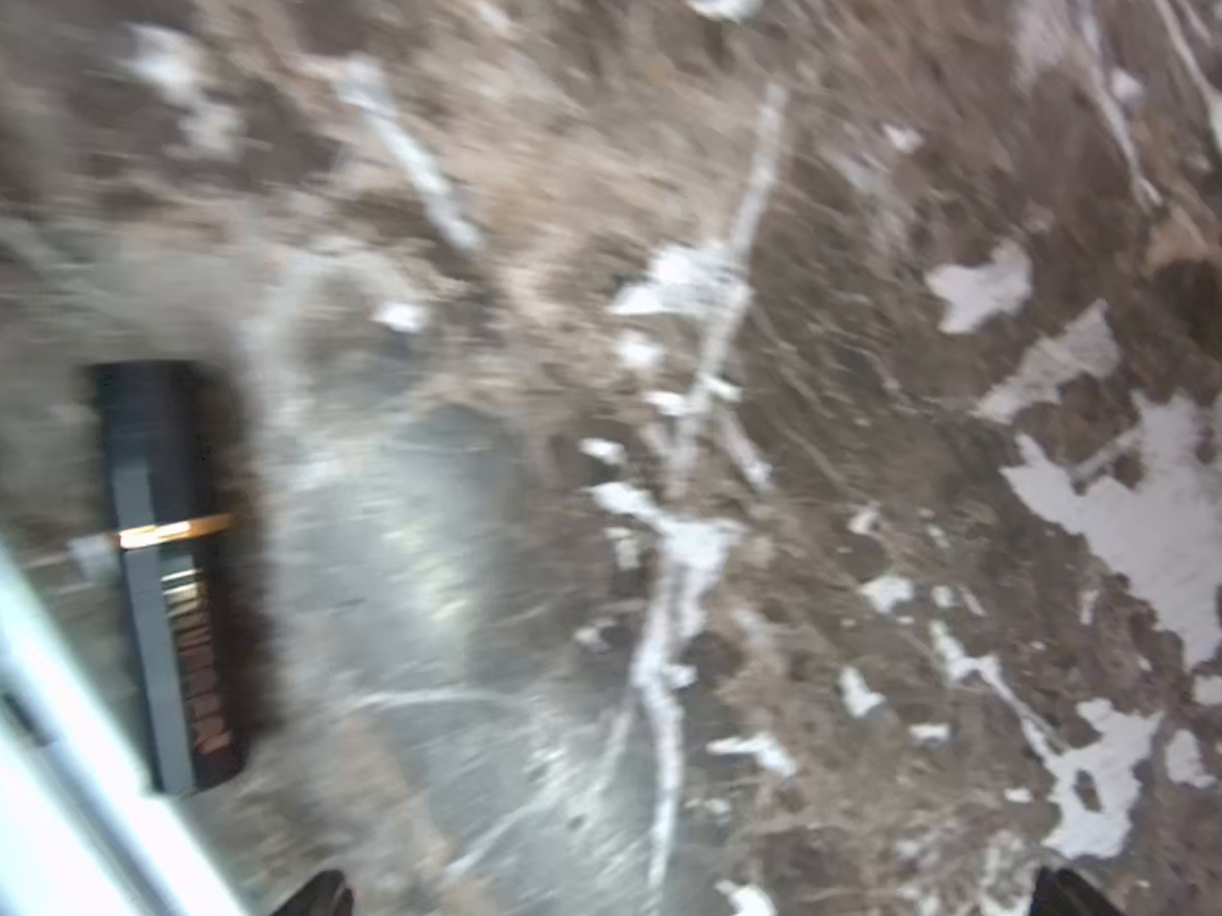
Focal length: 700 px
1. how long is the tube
83 millimetres
